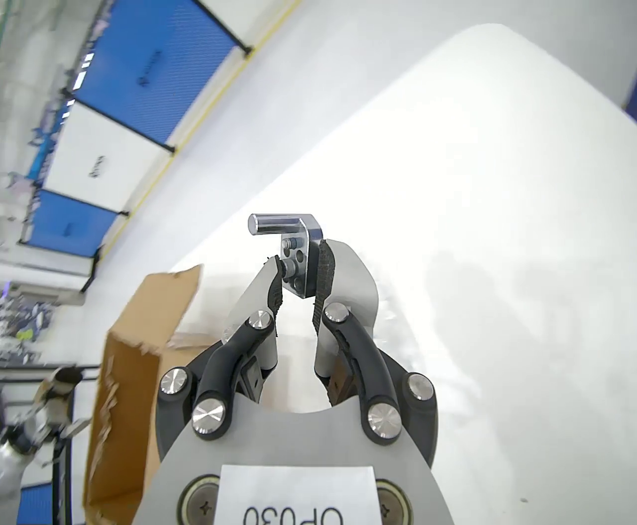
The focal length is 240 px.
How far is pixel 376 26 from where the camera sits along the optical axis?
1.28 m

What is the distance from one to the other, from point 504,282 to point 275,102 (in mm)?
1970

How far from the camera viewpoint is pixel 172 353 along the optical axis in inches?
11.09

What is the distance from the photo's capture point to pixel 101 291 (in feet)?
10.79

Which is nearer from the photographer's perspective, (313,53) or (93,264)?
(313,53)

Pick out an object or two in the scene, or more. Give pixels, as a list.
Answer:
- small metal bracket (290, 244)

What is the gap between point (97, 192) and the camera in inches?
124.20

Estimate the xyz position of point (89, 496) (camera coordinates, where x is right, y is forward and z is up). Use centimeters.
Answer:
(-34.7, 35.7, -39.1)

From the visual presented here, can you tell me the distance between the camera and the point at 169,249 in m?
2.22

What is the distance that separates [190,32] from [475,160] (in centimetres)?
283.4

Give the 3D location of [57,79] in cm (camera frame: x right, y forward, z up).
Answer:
(-237.5, 213.6, 177.7)

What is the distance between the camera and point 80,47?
77.71 inches

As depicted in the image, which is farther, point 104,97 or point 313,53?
point 104,97

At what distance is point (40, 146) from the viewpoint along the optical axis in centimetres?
248.5

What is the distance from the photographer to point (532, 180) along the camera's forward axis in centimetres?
22.6

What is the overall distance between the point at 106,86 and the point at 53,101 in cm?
64.1

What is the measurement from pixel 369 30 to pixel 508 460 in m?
1.91

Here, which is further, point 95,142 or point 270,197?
point 95,142
